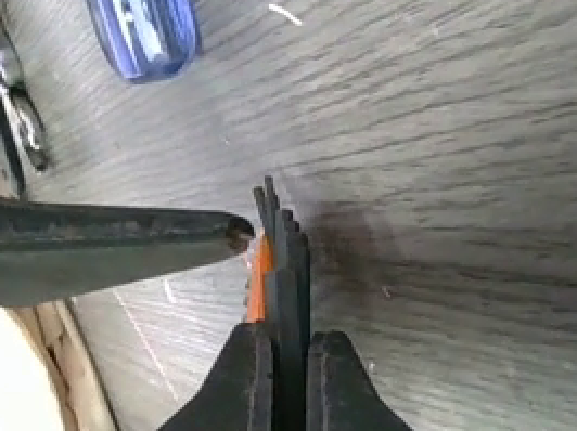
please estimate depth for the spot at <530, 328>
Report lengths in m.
0.119 m.
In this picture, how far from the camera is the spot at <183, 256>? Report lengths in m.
About 0.172 m from the camera.
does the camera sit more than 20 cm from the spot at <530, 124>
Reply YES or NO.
NO
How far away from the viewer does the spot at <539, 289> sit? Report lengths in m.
0.114 m, roughly.
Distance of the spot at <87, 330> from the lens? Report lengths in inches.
Around 17.9 in.
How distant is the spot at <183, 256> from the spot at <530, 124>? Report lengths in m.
Estimated: 0.087 m.
